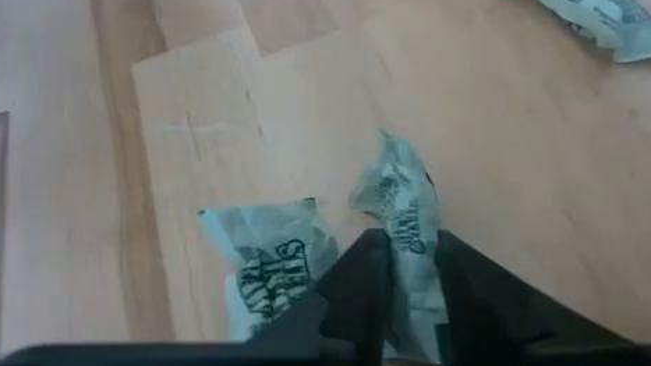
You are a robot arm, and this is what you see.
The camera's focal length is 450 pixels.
Which is the more faraway one, the crumpled pale green-and-white paper sachet at x=399, y=201 or the spot at x=154, y=117? The spot at x=154, y=117 lies farther out.
The crumpled pale green-and-white paper sachet at x=399, y=201 is how far from the spot at x=241, y=283? Around 4.1 cm, point to point.
How far does the spot at x=241, y=283 lie from the point of view of this shot? The depth is 10.4 cm.
